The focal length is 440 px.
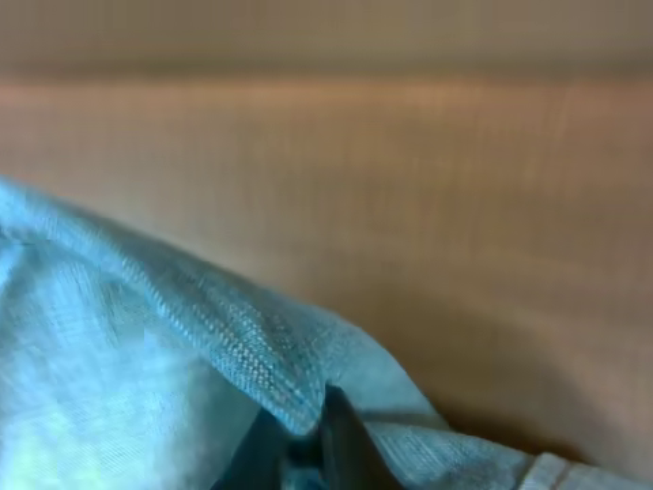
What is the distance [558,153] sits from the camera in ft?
0.641

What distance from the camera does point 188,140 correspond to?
0.773 feet

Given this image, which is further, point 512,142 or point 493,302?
point 512,142

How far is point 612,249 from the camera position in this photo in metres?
0.178

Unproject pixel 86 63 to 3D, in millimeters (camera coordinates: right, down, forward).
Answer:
(-144, -109, 259)

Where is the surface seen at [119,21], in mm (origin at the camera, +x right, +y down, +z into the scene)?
(-106, -114, 220)

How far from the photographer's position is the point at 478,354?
17.5 cm

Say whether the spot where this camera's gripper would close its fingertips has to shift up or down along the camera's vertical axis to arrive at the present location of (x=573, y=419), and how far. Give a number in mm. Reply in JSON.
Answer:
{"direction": "down", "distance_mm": 29}

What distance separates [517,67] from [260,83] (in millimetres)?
130

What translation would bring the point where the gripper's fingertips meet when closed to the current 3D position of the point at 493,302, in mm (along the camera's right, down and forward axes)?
(70, -11, 85)

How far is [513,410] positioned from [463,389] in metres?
0.019

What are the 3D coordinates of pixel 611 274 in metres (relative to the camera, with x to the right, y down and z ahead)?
(0.112, 0.012, 0.175)

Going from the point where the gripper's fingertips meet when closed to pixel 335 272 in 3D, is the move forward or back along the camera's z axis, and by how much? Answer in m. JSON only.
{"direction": "forward", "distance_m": 0.101}

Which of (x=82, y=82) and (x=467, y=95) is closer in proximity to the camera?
(x=467, y=95)

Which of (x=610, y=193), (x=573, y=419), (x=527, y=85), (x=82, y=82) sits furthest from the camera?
(x=82, y=82)

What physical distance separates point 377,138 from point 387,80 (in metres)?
0.034

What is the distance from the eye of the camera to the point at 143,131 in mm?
244

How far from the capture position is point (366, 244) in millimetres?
198

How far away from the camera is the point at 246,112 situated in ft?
0.769

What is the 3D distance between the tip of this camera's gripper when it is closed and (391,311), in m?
0.097

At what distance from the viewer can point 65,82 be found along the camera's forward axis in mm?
268

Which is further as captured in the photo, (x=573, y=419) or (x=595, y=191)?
(x=595, y=191)

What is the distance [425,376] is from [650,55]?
0.558ft

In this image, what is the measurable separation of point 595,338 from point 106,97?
0.278 m

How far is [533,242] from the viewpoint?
0.606ft

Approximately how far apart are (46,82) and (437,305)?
0.272 m

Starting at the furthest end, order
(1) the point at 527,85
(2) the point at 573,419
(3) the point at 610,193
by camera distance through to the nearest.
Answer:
(1) the point at 527,85 > (3) the point at 610,193 > (2) the point at 573,419
